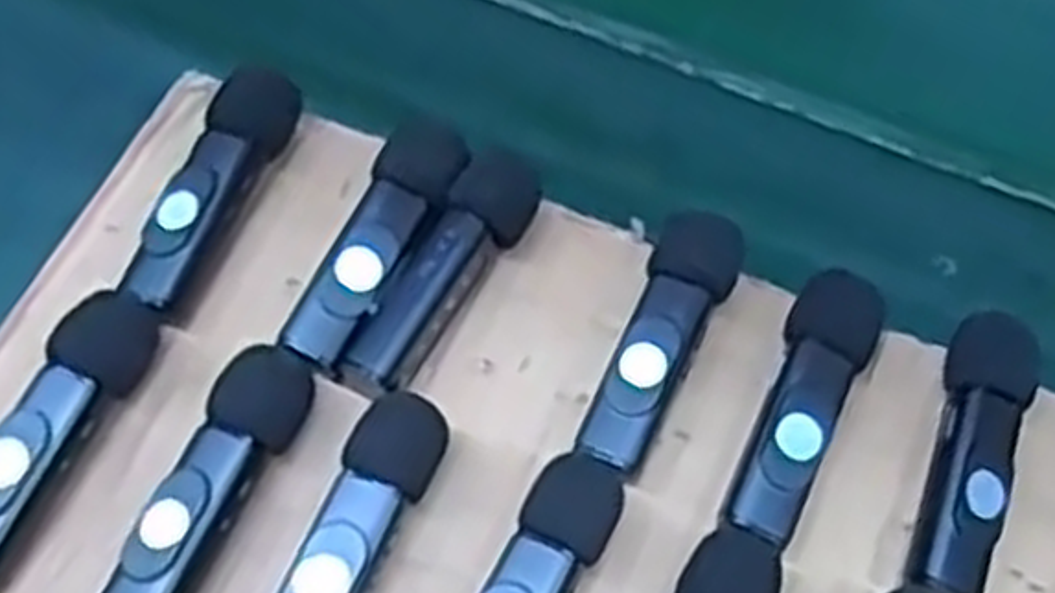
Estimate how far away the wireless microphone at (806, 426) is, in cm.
30.5
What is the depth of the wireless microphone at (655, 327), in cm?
31.2
